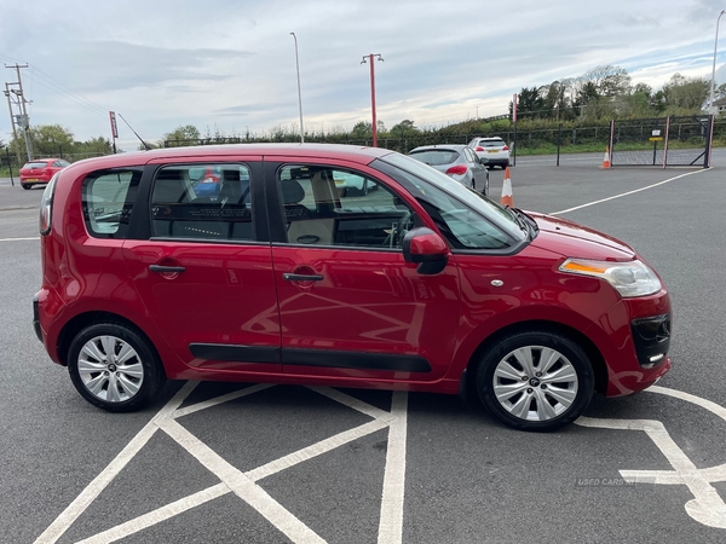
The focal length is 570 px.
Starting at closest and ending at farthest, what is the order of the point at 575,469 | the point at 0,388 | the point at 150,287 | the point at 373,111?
1. the point at 575,469
2. the point at 150,287
3. the point at 0,388
4. the point at 373,111

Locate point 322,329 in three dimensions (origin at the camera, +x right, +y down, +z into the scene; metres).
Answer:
(-0.25, 0.35, 3.47)

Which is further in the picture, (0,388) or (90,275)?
(0,388)

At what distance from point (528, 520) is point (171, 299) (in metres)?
2.40

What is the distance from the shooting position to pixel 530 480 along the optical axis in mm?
2941

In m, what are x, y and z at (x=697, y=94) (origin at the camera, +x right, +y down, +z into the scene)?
(34.45, -18.25, 58.56)

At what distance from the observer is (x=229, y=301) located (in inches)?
139

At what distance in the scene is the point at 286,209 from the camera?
3473 millimetres

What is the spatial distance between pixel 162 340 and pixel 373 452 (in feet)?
5.09

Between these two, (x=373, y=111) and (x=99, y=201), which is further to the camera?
(x=373, y=111)

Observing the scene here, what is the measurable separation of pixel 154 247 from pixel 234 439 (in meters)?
1.29

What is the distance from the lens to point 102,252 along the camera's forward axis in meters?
3.64

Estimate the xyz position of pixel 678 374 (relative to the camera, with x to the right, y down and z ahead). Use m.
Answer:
(2.27, 0.74, 4.10)

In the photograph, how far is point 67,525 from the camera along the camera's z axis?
8.97ft

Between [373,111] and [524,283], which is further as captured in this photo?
[373,111]

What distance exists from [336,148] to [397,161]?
414 millimetres

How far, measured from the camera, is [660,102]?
58344 mm

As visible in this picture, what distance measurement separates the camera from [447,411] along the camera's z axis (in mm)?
3701

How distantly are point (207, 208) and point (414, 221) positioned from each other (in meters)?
1.30

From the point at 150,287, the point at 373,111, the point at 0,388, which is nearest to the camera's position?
the point at 150,287

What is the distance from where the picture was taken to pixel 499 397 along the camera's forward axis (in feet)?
11.1

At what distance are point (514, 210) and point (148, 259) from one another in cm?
268

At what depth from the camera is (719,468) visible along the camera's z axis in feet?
9.79
